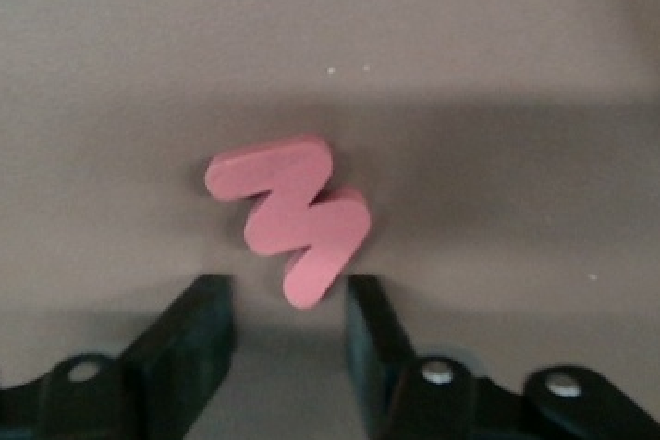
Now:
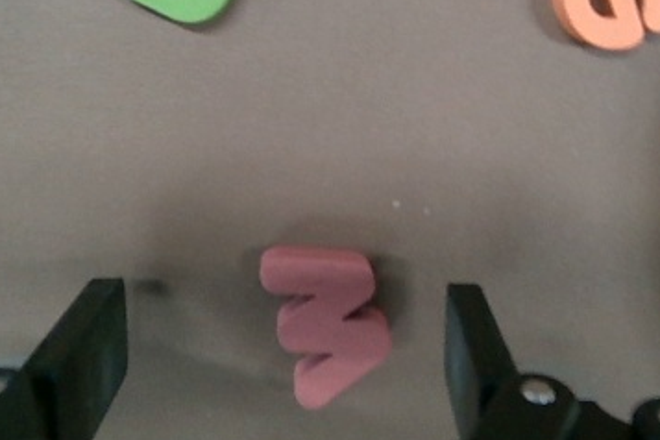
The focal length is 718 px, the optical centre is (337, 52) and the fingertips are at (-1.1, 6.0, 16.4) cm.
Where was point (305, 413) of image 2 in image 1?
[303, 311]
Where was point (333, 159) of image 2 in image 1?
[248, 43]
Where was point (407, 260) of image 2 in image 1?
[363, 122]
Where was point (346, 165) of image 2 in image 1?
[264, 45]
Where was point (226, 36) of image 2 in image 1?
out of view
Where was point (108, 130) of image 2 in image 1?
[5, 86]
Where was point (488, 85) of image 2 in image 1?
out of view
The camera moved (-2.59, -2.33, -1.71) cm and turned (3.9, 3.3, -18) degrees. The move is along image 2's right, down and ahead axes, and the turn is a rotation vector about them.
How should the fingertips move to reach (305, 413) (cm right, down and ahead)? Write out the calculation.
Match in image 1: (303, 311)
Lens distortion: small
Corrected for the turn = (303, 311) rotated by (-3.9, -3.3, 18) degrees = (172, 338)
Disparity in x = 172 - 305 = -133 px
Pixels from centre = 172 - 337 = -165 px
Depth = (focal length × move right - pixels from centre × move ahead) / disparity = (718 × (-2.59) - (-165) × (-1.71)) / (-133) = (-1859.62 - 282.15) / (-133) = -2141.77 / (-133) = 16.1 cm
Right of the camera = (x - centre x) × depth / focal length = (305 - 337) × 16.1 / 718 = -0.7 cm
Down from the camera = (y - centre y) × depth / focal length = (413 - 52) × 16.1 / 718 = 8.1 cm
Offset = (right, down, depth) - fingertips = (-0.7, 8.1, 16.1) - (-1.1, 6.0, 16.4) = (0.4, 2.1, -0.3) cm
Would closing now pinch that exact spot? no
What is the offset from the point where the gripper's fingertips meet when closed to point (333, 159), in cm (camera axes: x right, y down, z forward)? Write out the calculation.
Match in image 1: (248, 43)
Lens distortion: small
Corrected for the turn = (248, 43) rotated by (-3.9, -3.3, 18) degrees = (206, 57)
Disparity in x = 206 - 333 = -127 px
Pixels from centre = 206 - 337 = -131 px
Depth = (focal length × move right - pixels from centre × move ahead) / disparity = (718 × (-2.59) - (-131) × (-1.71)) / (-127) = (-1859.62 - 224.01) / (-127) = -2083.63 / (-127) = 16.4 cm
Right of the camera = (x - centre x) × depth / focal length = (333 - 337) × 16.4 / 718 = -0.1 cm
Down from the camera = (y - centre y) × depth / focal length = (159 - 52) × 16.4 / 718 = 2.4 cm
Offset = (right, down, depth) - fingertips = (-0.1, 2.4, 16.4) - (-1.1, 6.0, 16.4) = (1.0, -3.6, 0.0) cm
Would closing now pinch that exact spot? no
